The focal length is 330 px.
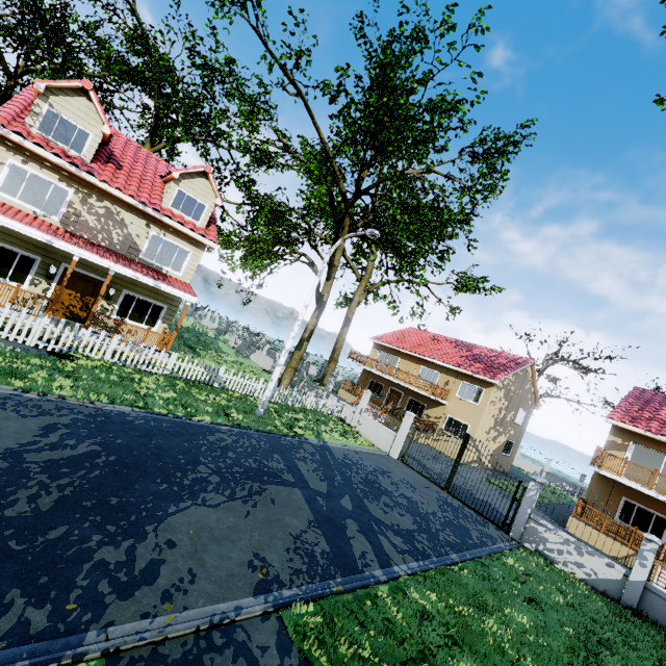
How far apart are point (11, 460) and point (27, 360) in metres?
5.33

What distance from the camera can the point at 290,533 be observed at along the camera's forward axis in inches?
279

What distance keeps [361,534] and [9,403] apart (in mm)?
8670

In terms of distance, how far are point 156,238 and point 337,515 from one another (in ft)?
47.0

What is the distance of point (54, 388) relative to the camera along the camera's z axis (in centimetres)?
866

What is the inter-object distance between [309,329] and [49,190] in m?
13.6

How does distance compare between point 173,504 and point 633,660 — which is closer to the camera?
point 173,504

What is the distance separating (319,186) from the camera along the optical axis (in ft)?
58.9

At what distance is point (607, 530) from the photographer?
18516 mm

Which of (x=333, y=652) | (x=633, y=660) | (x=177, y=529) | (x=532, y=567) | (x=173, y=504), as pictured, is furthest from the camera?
(x=532, y=567)

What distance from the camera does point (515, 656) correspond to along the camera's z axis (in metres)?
5.95

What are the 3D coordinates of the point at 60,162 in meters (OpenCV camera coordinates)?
(-10.39, -6.50, 12.72)

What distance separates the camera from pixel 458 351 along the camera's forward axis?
30703 mm

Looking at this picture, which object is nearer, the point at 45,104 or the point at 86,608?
the point at 86,608

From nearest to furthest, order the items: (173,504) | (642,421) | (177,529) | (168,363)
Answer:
(177,529) < (173,504) < (168,363) < (642,421)

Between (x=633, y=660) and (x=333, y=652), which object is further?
(x=633, y=660)

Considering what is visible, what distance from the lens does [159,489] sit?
6637 millimetres

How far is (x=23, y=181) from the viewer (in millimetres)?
12602

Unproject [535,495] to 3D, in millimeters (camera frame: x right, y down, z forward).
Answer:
(7854, 6320, 12922)

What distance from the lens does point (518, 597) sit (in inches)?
326

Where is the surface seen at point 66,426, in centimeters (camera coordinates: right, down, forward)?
(-598, 209, 746)

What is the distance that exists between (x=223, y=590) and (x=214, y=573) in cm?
31

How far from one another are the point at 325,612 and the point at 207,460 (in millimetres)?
4705
